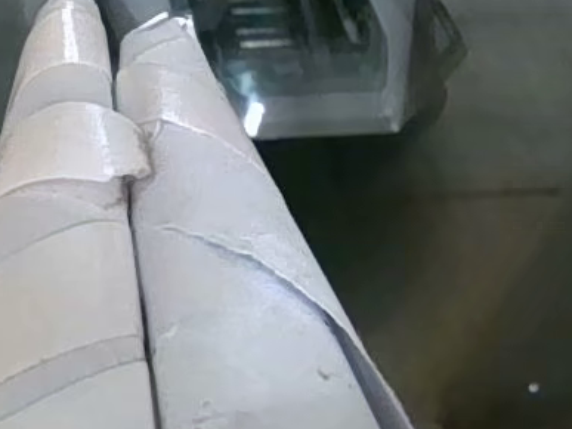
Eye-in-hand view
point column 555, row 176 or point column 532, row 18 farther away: point column 555, row 176
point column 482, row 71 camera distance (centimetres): 82.5
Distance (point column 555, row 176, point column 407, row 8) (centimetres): 25.6
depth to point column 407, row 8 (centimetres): 76.3
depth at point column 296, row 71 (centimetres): 79.0
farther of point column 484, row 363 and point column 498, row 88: point column 484, row 363
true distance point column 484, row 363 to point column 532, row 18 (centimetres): 49.6
